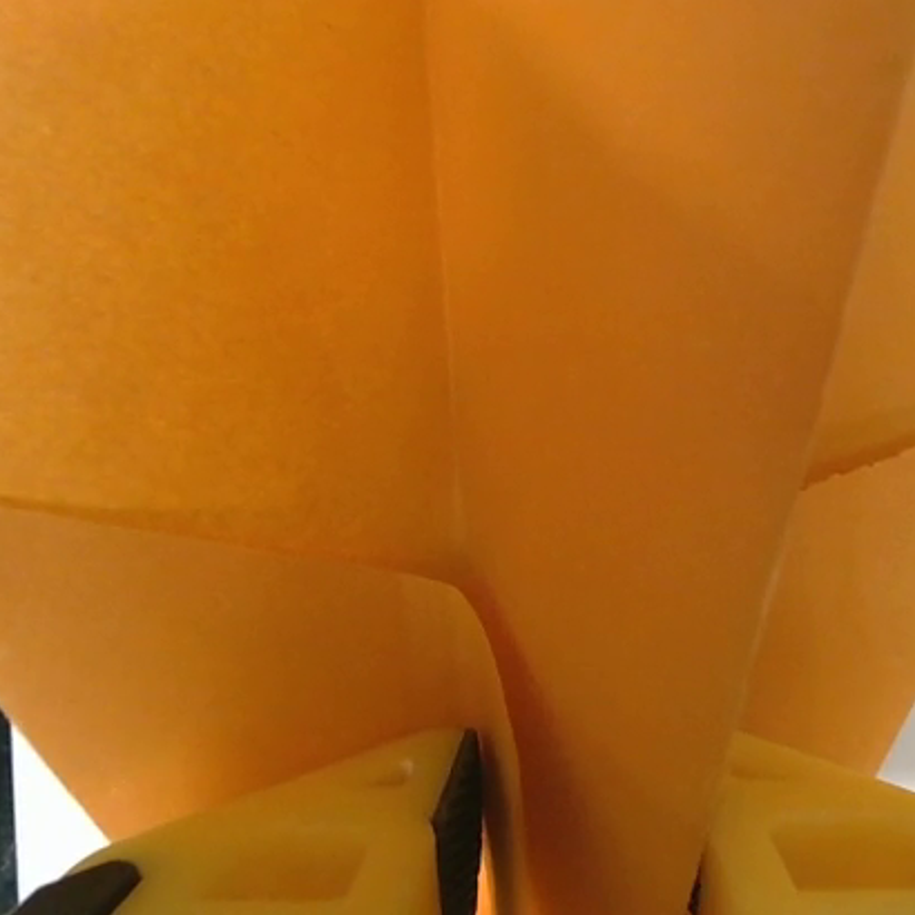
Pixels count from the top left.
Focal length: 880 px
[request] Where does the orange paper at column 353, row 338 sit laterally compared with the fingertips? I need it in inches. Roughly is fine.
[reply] left: 1 inch
